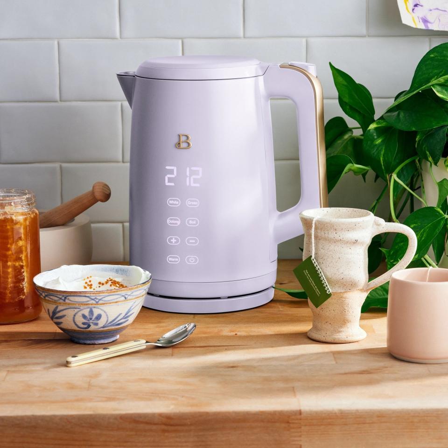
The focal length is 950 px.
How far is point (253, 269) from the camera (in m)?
0.959
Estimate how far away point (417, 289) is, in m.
0.815
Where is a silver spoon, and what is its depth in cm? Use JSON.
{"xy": [132, 346], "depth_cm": 85.7}
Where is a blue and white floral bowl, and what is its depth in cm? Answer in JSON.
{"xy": [93, 304], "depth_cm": 84.0}
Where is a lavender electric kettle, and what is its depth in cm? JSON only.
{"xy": [214, 177], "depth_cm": 92.7}
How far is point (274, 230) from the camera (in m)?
0.980
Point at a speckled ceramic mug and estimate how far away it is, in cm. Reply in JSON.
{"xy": [346, 267], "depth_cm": 86.0}
